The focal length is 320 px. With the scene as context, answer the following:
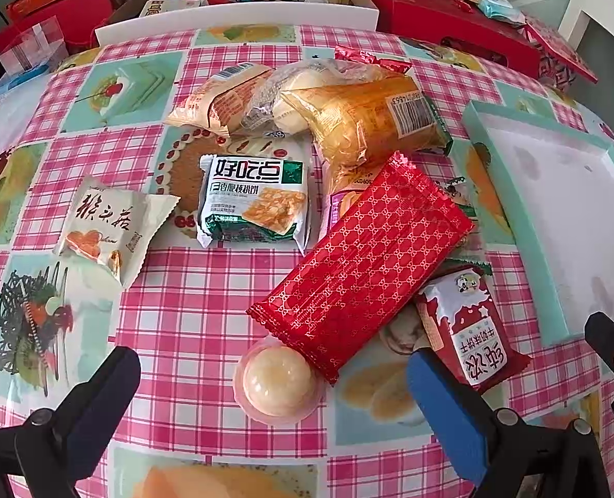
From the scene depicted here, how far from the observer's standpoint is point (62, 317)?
0.526 ft

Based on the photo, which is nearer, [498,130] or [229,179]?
[229,179]

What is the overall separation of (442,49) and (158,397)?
48.4 centimetres

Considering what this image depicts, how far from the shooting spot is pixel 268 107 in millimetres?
208

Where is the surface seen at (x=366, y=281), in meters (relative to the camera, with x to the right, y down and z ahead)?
(0.031, 0.016, 0.162)

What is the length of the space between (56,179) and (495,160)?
0.384 meters

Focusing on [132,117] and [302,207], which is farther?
[132,117]

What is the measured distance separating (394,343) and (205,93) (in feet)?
0.722

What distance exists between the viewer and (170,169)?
22.0cm

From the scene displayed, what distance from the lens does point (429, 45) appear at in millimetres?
341

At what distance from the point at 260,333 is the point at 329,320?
1.62 inches

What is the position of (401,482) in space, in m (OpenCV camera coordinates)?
(0.057, 0.129, 0.136)

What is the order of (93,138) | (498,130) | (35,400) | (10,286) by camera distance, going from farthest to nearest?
(498,130), (93,138), (10,286), (35,400)

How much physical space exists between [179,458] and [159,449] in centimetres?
1.2

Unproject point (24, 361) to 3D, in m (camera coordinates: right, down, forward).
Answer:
(-0.190, 0.077, 0.141)

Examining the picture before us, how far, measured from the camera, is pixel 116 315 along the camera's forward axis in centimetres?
16.7

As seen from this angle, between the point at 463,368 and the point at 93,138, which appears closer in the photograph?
the point at 463,368

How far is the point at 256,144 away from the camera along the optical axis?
24.0cm

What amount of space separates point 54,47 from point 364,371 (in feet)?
2.240

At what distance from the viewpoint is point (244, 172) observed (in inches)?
7.56

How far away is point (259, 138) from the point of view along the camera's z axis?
0.244 meters

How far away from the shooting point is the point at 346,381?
16.4cm

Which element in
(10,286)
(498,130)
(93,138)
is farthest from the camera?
(498,130)
